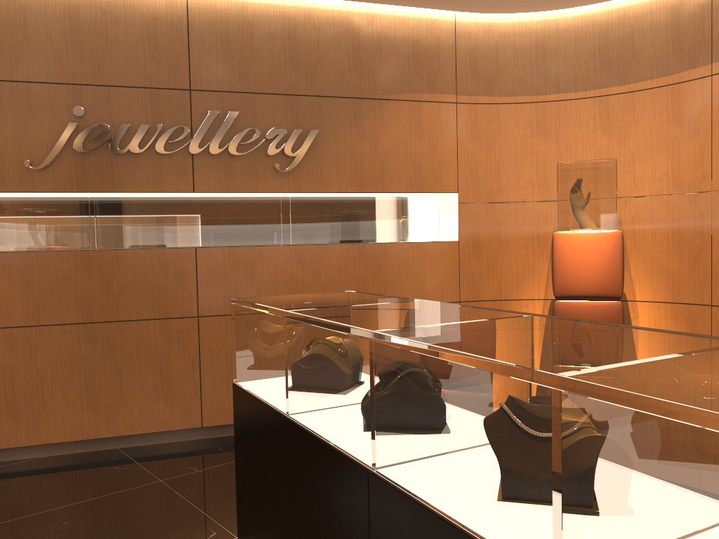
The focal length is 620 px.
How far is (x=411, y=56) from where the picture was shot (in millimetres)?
5051

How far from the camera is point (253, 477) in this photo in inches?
101

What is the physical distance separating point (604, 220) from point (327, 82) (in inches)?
91.1

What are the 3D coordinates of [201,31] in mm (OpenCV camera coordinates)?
(-1153, -1744, 4555)

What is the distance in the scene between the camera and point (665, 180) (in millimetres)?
4796

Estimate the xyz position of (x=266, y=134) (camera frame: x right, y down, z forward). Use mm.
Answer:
(-705, -1025, 4722)

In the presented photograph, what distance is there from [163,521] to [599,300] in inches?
124

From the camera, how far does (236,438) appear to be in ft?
8.97

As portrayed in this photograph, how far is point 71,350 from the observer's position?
4.37m

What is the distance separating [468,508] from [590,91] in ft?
15.1

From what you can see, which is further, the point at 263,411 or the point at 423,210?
the point at 423,210

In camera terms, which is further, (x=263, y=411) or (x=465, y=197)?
(x=465, y=197)

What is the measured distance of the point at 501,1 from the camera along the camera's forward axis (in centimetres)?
487

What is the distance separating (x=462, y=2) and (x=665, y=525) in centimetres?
468

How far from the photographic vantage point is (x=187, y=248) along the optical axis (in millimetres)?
4575

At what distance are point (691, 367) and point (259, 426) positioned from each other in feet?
5.68

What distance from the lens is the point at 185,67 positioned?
4529 mm

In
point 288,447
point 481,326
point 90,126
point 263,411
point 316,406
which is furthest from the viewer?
point 90,126

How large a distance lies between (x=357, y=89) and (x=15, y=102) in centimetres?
243

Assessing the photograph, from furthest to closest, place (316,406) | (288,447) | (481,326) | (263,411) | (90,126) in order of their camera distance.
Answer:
1. (90,126)
2. (263,411)
3. (288,447)
4. (316,406)
5. (481,326)

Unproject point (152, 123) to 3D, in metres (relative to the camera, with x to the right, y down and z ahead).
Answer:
(-1.49, -1.05, 4.47)

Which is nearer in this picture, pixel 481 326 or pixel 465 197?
pixel 481 326

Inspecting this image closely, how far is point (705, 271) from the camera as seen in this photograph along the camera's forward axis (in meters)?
4.58
